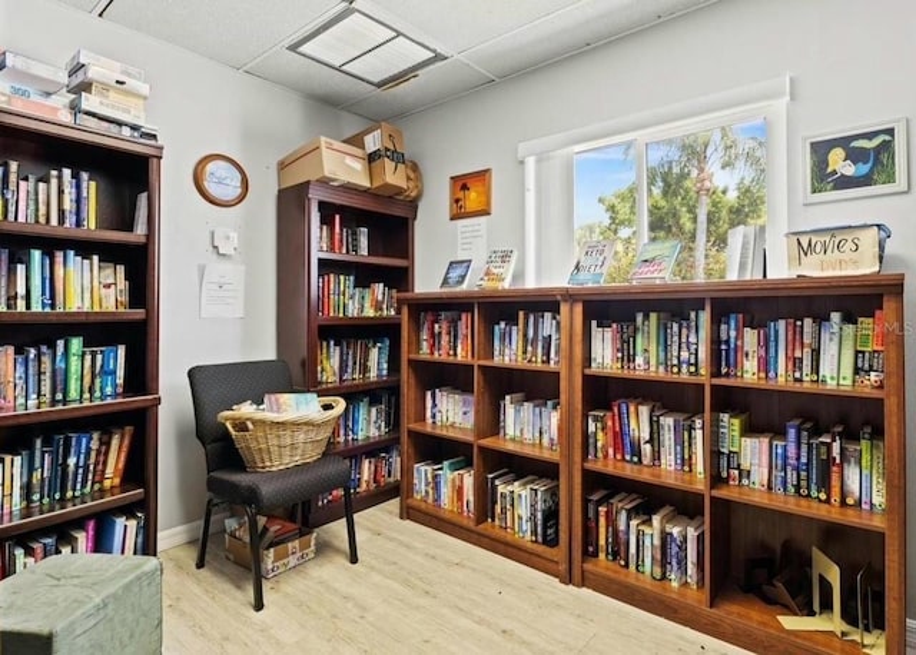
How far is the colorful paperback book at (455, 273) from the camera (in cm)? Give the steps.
Opposite edges: (440, 287), (471, 259)
Real span: about 24.7 cm
Span in pixels = sqrt((471 - 440)^2 + (287 - 259)^2) = 42 px
Focal length: about 520 px
Distance = focal length * real span / span in pixels = 520 * 24.7 / 42 = 305.8 cm
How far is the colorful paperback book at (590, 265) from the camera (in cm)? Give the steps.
Opposite edges: (599, 240), (584, 286)
Real span: about 22.4 cm
Span in pixels = sqrt((599 - 584)^2 + (286 - 240)^2) = 48 px
Distance = focal length * real span / span in pixels = 520 * 22.4 / 48 = 242.7 cm
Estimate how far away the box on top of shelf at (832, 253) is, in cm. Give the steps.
Opposite edges: (786, 246), (889, 238)
Real span: about 34.1 cm
Span in pixels = sqrt((889 - 786)^2 + (246 - 238)^2) = 103 px
Distance = focal length * real span / span in pixels = 520 * 34.1 / 103 = 172.2 cm
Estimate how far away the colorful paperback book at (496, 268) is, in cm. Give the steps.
Opposite edges: (514, 249), (477, 287)
Real span: about 28.9 cm
Span in pixels = sqrt((514 - 477)^2 + (287 - 249)^2) = 53 px
Distance = focal length * real span / span in pixels = 520 * 28.9 / 53 = 283.5 cm
